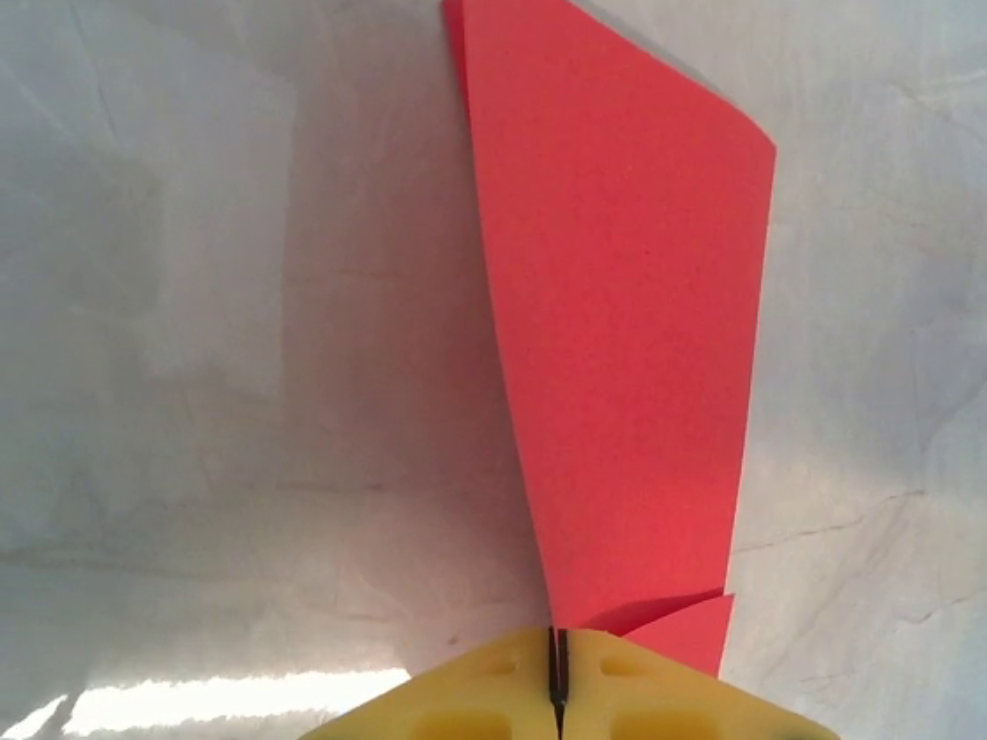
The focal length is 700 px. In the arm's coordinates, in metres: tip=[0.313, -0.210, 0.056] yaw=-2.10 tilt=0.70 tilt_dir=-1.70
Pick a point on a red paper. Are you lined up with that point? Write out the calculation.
Red paper: at (625, 182)
Where the gripper would land if lowered straight down: (423, 570)
Error right in the image ≈ 0.046 m
Error up in the image ≈ 0.068 m
Image right, in the arm's axes = (cos(yaw), sin(yaw)) = (cos(-2.10), sin(-2.10)) = (-0.505, -0.863)
Image up, in the arm's axes = (-sin(yaw), cos(yaw)) = (0.863, -0.505)
Move = error right × image right + error up × image up = 0.046 × (-0.505, -0.863) + 0.068 × (0.863, -0.505) = (0.035, -0.074) m
Target = tip + move = (0.313, -0.210) + (0.035, -0.074) = (0.348, -0.284) m
Distance to move = √(0.035² + (-0.074)²) = 0.082 m
Lined up (within 0.02 m)? 0.082 ≥ 0.02, so no
